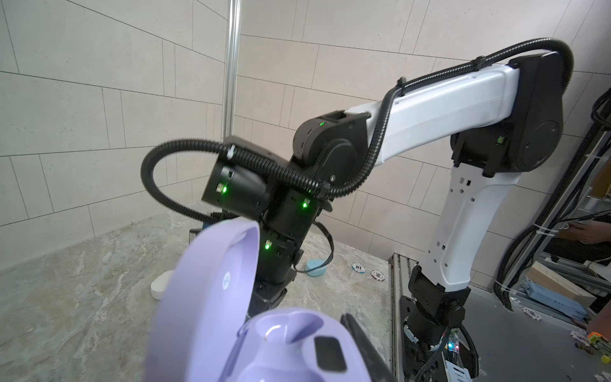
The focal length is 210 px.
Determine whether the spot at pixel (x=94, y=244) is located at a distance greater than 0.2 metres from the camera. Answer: Yes.
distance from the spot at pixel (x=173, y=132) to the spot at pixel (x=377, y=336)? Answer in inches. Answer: 29.8 inches.
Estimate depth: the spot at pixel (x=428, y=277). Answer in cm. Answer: 38.4 centimetres.
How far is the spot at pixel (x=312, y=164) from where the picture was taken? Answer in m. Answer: 0.213 metres.
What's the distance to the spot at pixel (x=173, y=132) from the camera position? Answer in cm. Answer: 67.3 centimetres.
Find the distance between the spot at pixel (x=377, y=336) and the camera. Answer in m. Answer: 0.438 metres.
